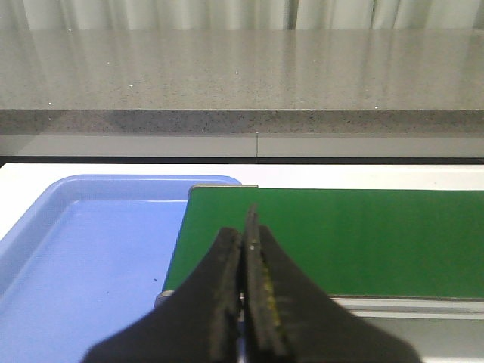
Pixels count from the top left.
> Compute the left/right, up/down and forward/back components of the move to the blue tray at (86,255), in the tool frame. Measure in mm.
left: 171 millimeters / down: 169 millimeters / forward: 265 millimeters
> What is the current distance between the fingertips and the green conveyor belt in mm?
274 millimeters
